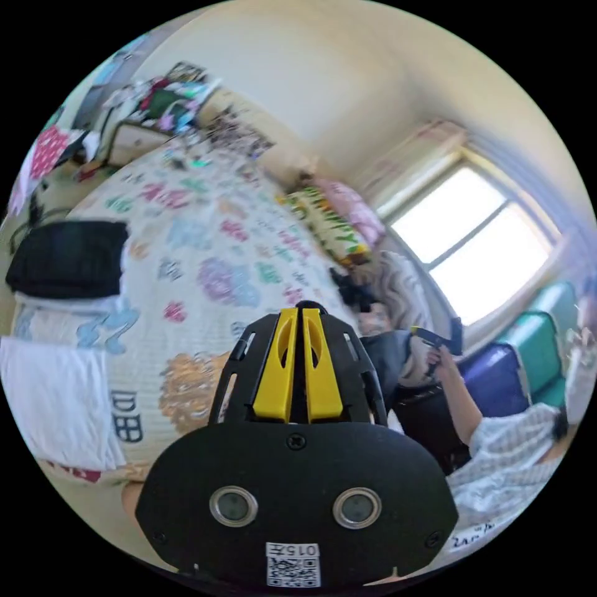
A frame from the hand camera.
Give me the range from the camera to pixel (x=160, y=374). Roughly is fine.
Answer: 0.3 m
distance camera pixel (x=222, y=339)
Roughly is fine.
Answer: 0.4 m
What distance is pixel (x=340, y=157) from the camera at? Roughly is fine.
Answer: 2.1 m
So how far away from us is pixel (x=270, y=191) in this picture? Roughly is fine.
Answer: 1.6 m
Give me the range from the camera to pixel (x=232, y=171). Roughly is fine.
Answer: 1.2 m
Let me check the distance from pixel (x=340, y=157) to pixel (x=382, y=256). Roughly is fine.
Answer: 1.9 m
